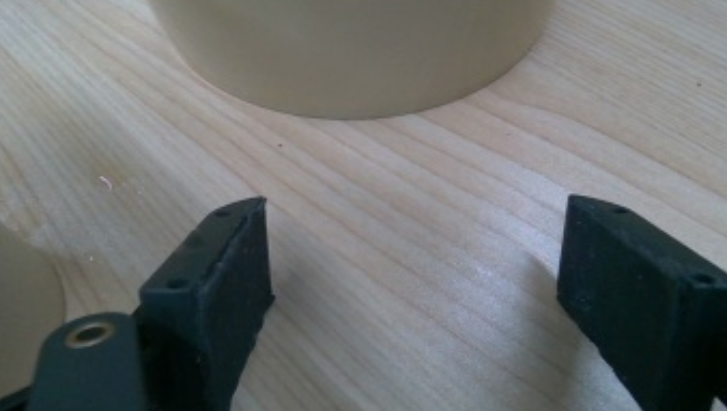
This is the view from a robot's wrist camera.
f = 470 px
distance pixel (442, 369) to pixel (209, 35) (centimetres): 10
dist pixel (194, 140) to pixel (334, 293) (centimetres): 6
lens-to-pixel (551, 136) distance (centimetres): 13
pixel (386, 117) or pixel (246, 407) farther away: pixel (386, 117)
